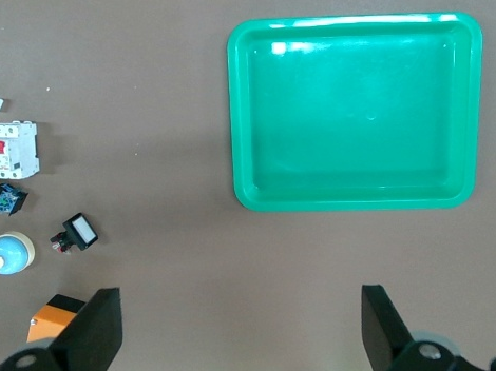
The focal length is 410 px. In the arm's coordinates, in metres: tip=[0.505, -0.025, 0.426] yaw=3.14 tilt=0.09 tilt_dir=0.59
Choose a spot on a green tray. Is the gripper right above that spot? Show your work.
Green tray: pixel (356, 109)
Where the gripper would land: (280, 136)
Offset right in the image ~ 0.107 m
Offset up in the image ~ 0.039 m
Image right, in the arm's axes = (cos(yaw), sin(yaw)) = (cos(3.14), sin(3.14)) = (-1.000, 0.002)
Image up, in the arm's axes = (-sin(yaw), cos(yaw)) = (-0.002, -1.000)
Move = offset right * image right + offset up * image up = 0.107 * (-1.000, 0.002) + 0.039 * (-0.002, -1.000) = (-0.107, -0.039) m
Target = tip + move = (0.505, -0.025) + (-0.107, -0.039) = (0.398, -0.064) m
Length of the move = sqrt((-0.107)**2 + (-0.039)**2) = 0.114 m
Lined up (within 0.02 m)? 0.114 >= 0.02, so no
